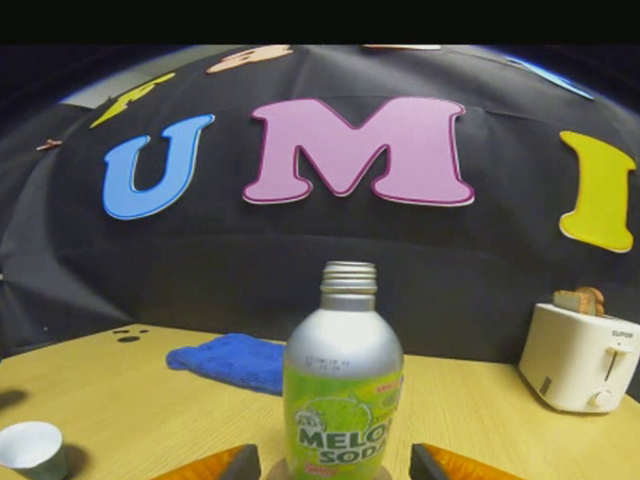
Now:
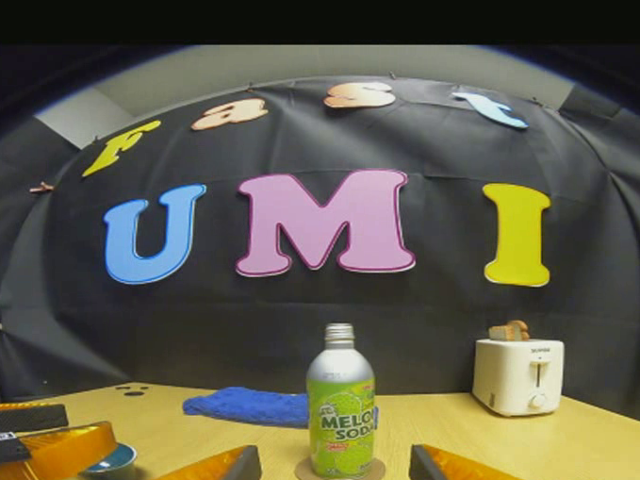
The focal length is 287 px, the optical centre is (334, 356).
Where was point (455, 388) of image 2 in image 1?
[500, 358]
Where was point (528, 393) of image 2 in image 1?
[592, 387]
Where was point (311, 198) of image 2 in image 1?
[341, 120]
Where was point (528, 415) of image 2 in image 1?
[583, 413]
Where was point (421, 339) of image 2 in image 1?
[471, 294]
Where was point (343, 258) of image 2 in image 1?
[379, 185]
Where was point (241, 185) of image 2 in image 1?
[256, 111]
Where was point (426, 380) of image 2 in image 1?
[469, 346]
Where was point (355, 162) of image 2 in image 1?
[399, 90]
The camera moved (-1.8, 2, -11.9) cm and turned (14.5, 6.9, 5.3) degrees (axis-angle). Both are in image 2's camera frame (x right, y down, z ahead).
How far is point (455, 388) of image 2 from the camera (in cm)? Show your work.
Match in image 1: (500, 358)
Lens distortion: too large to triangulate
Depth by eye ~ 59.0 cm
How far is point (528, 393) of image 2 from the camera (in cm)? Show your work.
Match in image 1: (592, 387)
Lens distortion: too large to triangulate
Depth by eye ~ 38.3 cm
